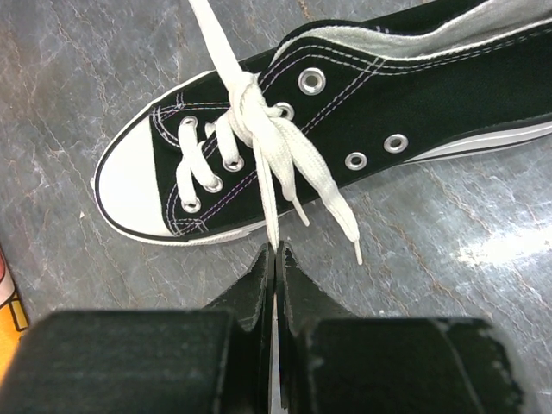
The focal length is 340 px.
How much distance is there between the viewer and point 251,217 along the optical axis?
171 mm

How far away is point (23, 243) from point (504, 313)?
13.61 inches

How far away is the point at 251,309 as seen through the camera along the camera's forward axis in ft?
0.260

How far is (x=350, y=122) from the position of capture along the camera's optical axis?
0.132 meters

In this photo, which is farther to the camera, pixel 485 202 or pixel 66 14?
pixel 66 14

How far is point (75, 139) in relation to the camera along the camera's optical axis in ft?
0.818

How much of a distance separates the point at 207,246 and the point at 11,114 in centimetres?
20.6

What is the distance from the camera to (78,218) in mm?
255

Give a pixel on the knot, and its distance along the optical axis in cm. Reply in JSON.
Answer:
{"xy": [246, 98], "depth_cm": 12.6}

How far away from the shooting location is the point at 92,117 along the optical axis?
0.242m

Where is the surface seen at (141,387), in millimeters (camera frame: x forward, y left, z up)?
(29, 12, -16)

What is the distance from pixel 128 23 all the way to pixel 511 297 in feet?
0.907

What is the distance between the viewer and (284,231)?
0.649 feet

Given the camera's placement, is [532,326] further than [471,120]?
Yes

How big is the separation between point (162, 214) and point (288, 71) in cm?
9.6

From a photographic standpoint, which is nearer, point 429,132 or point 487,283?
point 429,132

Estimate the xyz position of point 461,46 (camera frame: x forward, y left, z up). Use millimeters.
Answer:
(111, -60, 54)

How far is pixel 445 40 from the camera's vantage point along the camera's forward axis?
0.115m
